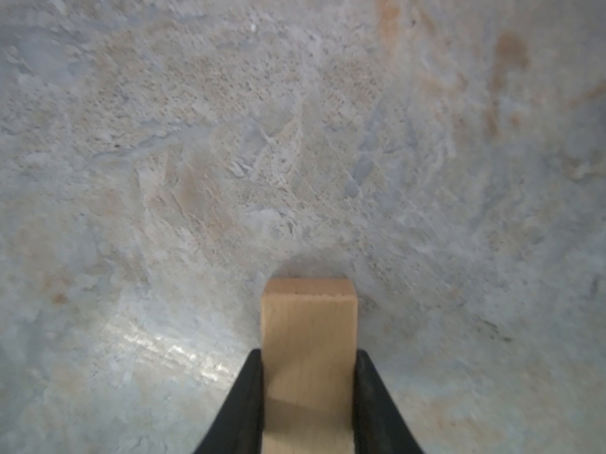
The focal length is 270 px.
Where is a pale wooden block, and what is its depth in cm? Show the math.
Location: (308, 308)
Opposite edges: (263, 365), (353, 367)
Size in the image = sqrt((353 - 263)**2 + (367 - 365)**2) = 90 px
Physical size ~ 2.8 cm
Depth = focal length * physical size / size in the image = 270 * 2.8 / 90 = 8.4 cm
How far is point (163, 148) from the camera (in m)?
0.093
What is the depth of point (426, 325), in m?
0.100
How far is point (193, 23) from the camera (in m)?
0.087
